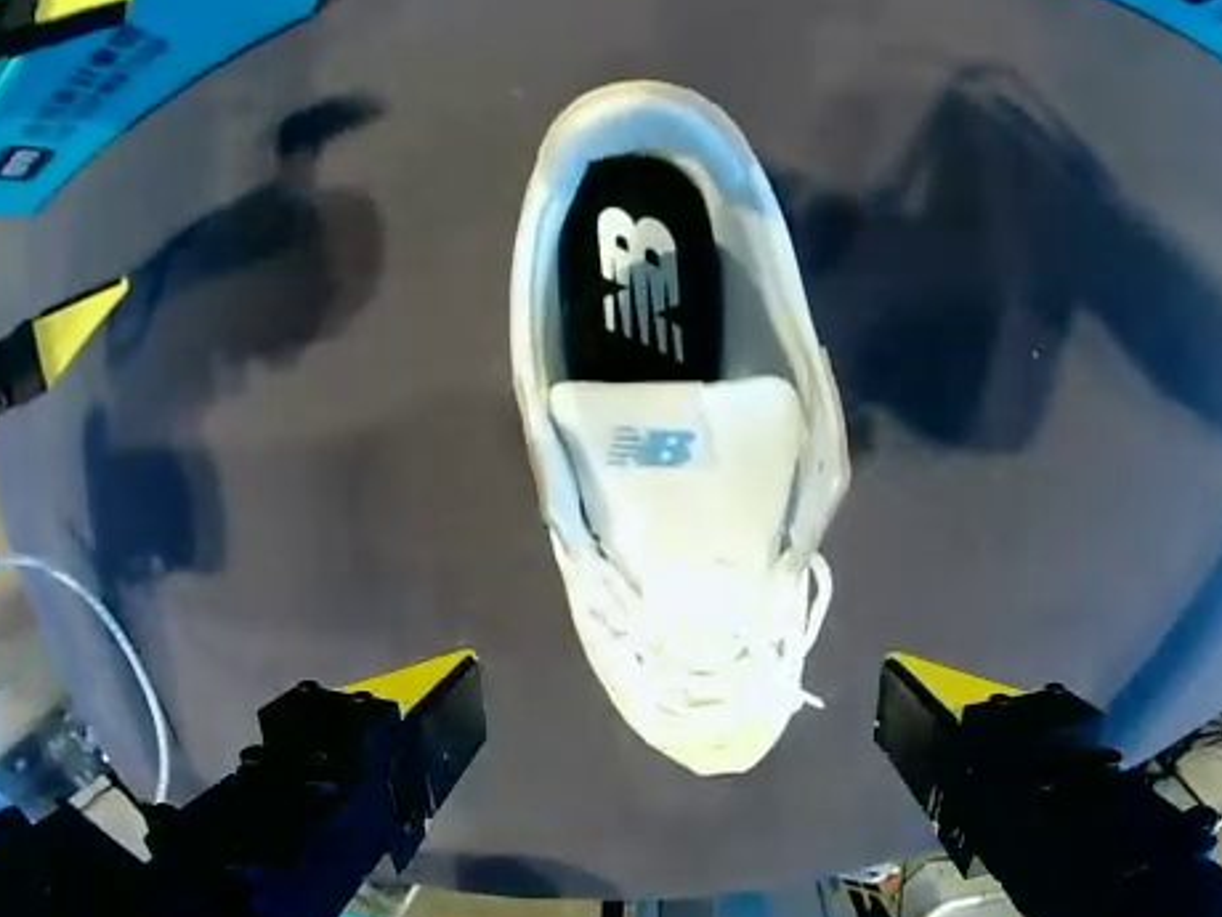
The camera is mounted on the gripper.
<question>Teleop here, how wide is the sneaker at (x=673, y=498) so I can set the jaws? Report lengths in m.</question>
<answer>0.087 m</answer>
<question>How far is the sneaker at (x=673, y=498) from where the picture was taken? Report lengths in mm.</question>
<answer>152 mm</answer>
